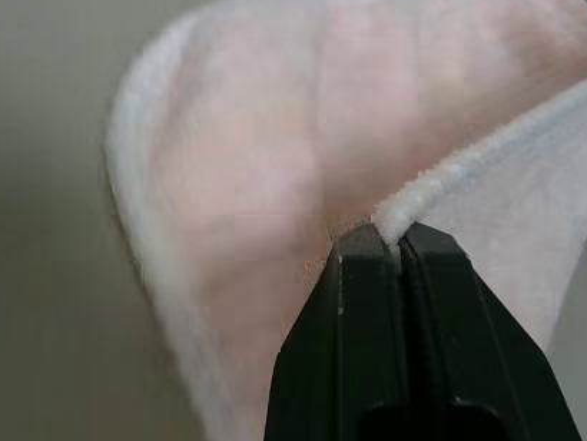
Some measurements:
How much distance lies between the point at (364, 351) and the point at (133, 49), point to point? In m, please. Roughly 0.120 metres in a straight line.
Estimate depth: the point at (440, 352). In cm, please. I'd say 6.3 centimetres.
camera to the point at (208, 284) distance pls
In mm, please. Roughly 128 millimetres.
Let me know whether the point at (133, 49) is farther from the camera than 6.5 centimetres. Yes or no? yes
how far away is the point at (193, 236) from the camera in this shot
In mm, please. Approximately 133 millimetres.
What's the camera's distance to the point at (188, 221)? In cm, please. The camera is 13.5 centimetres from the point at (188, 221).
